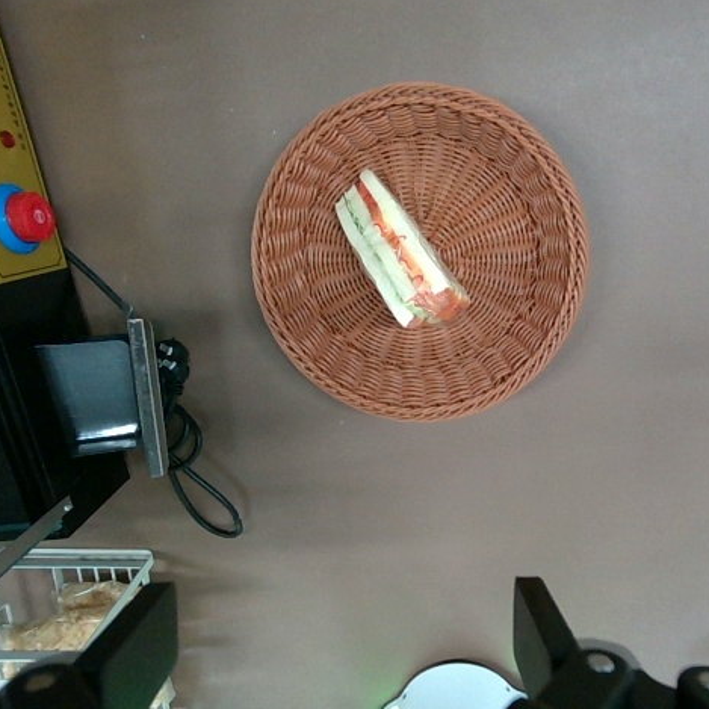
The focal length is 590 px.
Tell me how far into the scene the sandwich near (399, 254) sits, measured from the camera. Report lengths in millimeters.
461 millimeters
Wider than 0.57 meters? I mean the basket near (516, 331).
no
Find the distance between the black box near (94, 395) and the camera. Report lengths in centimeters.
54.0 centimeters
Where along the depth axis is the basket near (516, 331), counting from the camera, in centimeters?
55.6 centimeters
